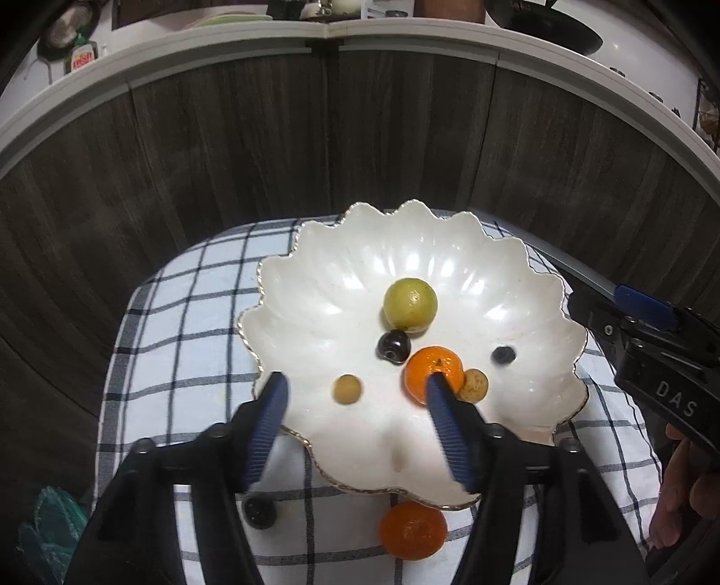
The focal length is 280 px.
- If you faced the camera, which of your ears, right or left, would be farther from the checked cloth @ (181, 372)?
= left
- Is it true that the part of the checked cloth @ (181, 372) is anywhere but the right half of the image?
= yes
